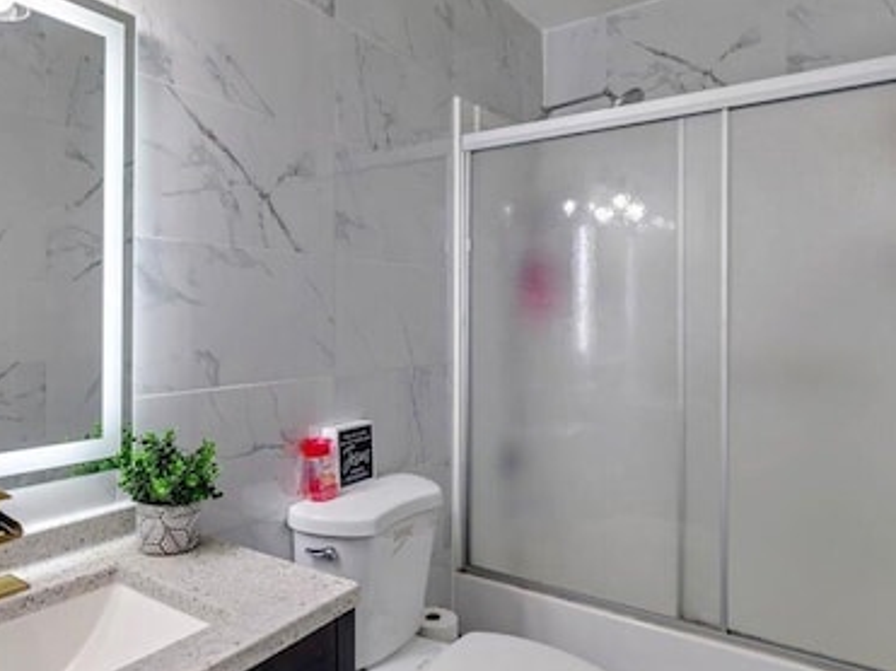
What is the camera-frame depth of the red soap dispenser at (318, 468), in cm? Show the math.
Opposite edges: (317, 434), (318, 502)
True size across the line of sight ~ 15.6 cm
Apparent size = sqrt((318 - 317)**2 + (502 - 434)**2) = 68 px
Focal length ~ 670 px
Distance = focal length * true size / apparent size = 670 * 15.6 / 68 = 153.7 cm
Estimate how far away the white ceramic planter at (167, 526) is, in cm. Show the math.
Opposite edges: (135, 529), (199, 529)
True size across the line of sight ~ 10.7 cm
Apparent size = 199 - 135 = 64 px
Distance = focal length * true size / apparent size = 670 * 10.7 / 64 = 112.0 cm
